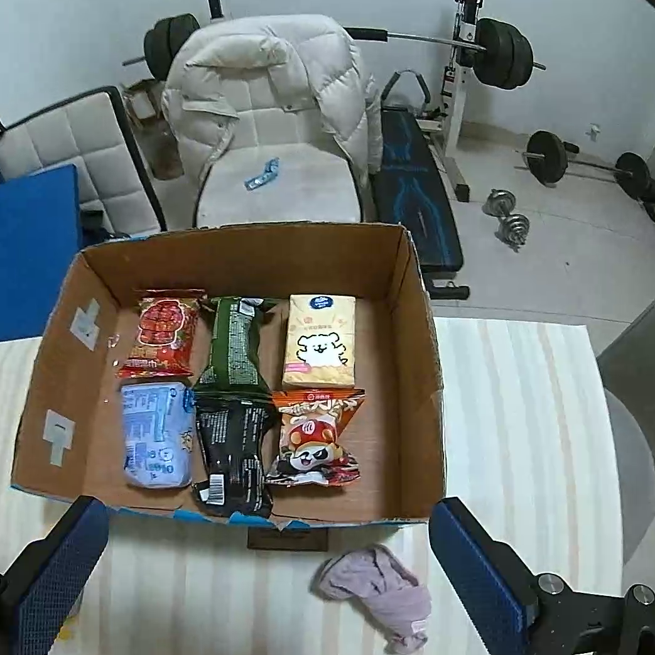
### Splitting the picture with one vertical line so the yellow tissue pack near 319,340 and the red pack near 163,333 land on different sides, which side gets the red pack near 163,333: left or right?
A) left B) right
A

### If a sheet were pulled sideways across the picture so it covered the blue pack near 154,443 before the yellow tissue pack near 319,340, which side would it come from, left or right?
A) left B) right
A

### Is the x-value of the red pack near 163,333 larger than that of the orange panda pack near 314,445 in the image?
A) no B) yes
A

